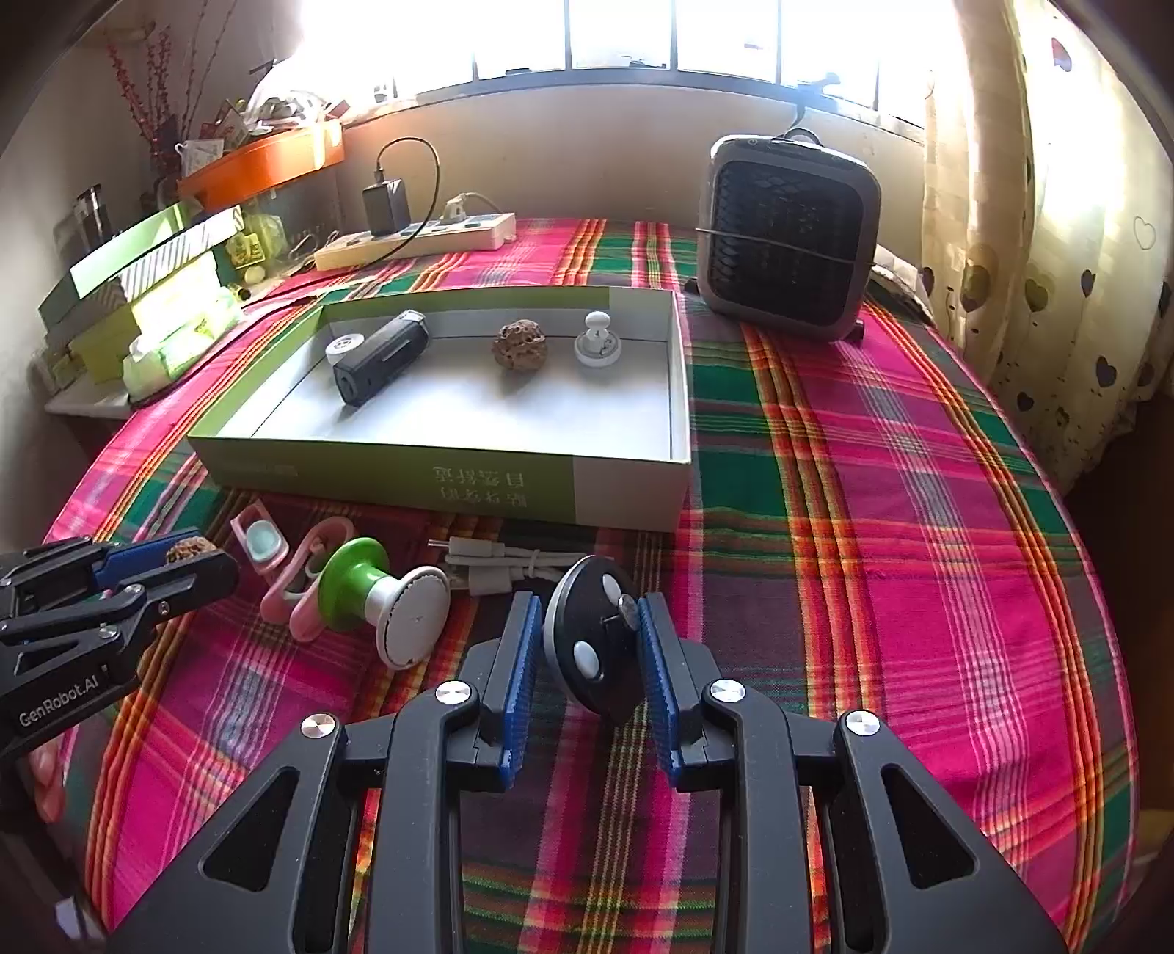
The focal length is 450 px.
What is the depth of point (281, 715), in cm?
11.5
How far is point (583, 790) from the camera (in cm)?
10.5
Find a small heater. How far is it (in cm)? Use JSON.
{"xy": [789, 213], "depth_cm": 21.2}
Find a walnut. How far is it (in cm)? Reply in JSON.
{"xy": [519, 346], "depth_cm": 21.9}
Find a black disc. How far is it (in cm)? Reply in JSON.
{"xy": [596, 674], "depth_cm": 10.3}
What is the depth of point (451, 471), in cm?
15.2
